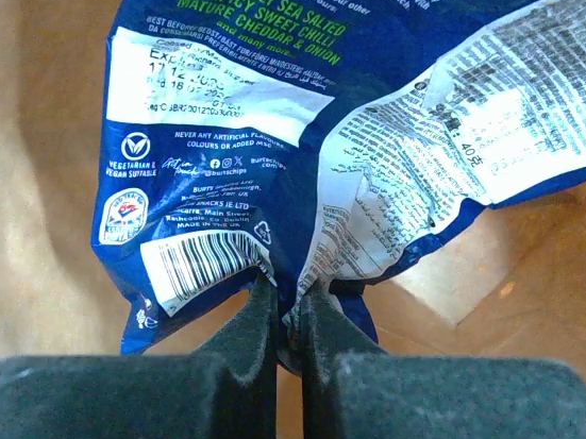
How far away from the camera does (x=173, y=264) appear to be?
117 mm

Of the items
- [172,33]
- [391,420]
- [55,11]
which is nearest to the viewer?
[391,420]

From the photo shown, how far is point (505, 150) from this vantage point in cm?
12.3

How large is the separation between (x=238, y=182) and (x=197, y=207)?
0.014 meters

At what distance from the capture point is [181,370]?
3.3 cm

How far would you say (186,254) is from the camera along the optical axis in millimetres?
118

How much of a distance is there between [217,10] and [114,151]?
4.3cm

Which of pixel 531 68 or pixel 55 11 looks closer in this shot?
pixel 531 68

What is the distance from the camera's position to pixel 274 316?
0.330 ft

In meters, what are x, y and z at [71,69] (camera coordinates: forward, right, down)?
(0.299, -0.157, -0.107)

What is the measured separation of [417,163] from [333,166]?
0.026m

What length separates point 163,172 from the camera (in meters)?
0.114

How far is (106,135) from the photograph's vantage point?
4.12 inches

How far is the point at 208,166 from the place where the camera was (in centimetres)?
11.9

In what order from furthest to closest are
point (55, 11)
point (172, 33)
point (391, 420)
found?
point (55, 11), point (172, 33), point (391, 420)

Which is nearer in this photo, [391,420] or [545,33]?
[391,420]

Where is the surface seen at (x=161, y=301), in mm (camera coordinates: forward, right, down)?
(116, -37, 23)

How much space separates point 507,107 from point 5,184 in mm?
283

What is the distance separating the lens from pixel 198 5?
93 millimetres

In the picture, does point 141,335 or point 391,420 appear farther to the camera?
point 141,335

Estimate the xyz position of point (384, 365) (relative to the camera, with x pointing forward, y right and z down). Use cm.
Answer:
(3.4, 0.7, 1.2)

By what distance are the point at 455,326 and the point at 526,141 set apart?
21.4cm

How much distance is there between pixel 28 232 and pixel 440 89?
0.252 meters
